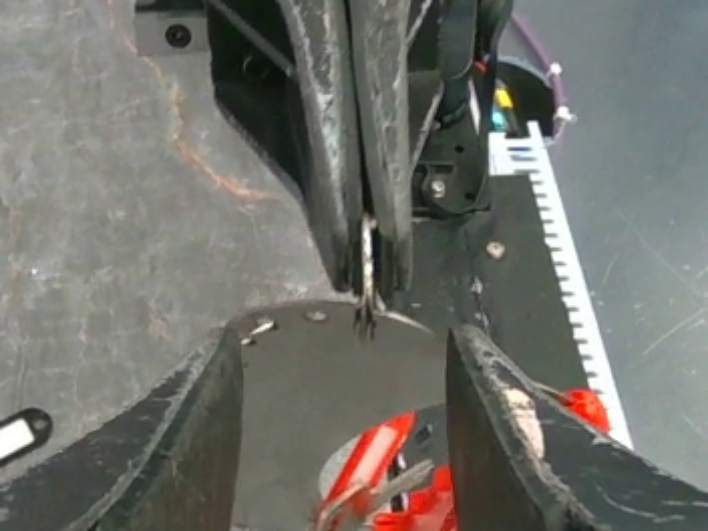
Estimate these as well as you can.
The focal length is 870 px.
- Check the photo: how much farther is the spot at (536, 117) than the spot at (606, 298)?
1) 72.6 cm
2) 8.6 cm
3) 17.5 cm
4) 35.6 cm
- 2) 8.6 cm
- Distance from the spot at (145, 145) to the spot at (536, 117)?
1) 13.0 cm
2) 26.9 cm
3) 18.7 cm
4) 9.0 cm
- 2) 26.9 cm
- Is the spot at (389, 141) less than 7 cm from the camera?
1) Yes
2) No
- 2) No
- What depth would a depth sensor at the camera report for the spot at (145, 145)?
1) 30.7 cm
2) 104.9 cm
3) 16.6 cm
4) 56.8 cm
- 4) 56.8 cm
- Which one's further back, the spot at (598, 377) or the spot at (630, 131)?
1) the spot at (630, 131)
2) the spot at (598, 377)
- 1) the spot at (630, 131)
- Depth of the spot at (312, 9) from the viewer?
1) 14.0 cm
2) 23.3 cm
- 1) 14.0 cm
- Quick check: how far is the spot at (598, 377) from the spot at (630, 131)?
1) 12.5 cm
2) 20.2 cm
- 2) 20.2 cm
